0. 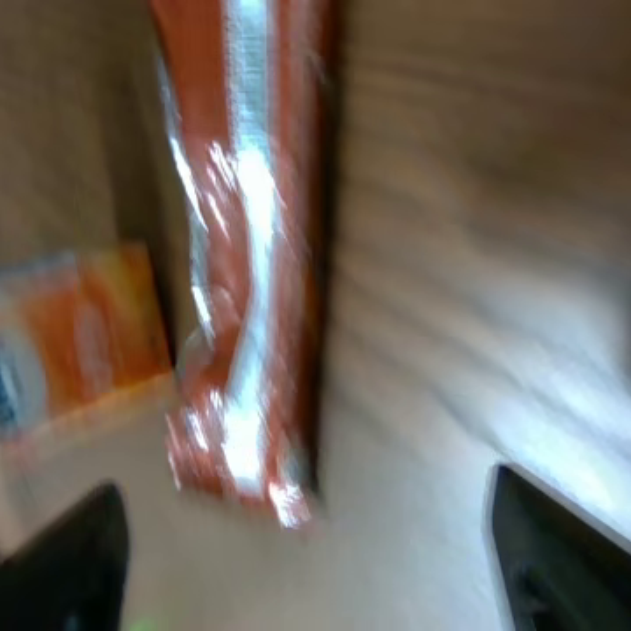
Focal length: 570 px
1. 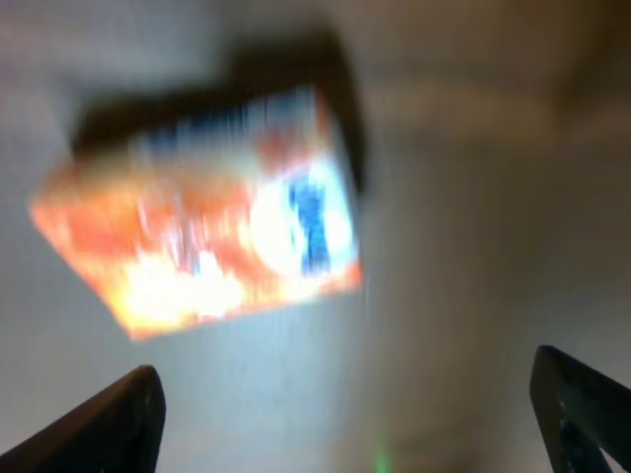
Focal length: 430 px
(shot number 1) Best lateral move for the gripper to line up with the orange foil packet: left.
